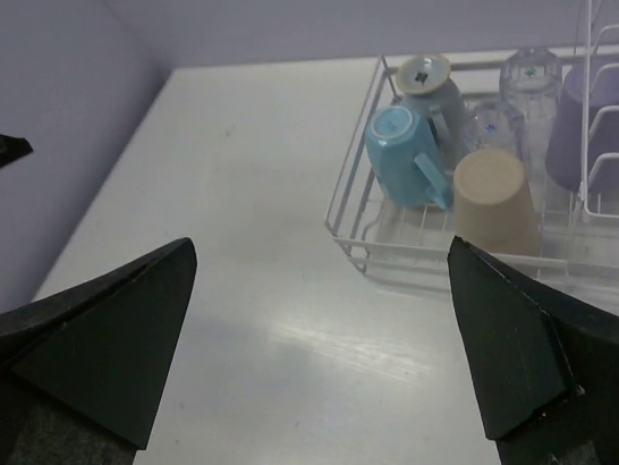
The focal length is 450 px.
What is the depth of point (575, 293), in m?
0.47
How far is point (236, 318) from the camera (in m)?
0.60
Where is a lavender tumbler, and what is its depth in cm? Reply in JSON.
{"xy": [617, 87], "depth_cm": 38.5}
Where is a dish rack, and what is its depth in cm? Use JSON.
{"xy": [615, 248], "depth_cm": 48.1}
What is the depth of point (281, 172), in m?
0.71
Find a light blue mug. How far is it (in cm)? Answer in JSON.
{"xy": [403, 153], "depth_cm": 47.2}
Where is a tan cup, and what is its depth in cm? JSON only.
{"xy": [497, 220], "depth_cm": 38.7}
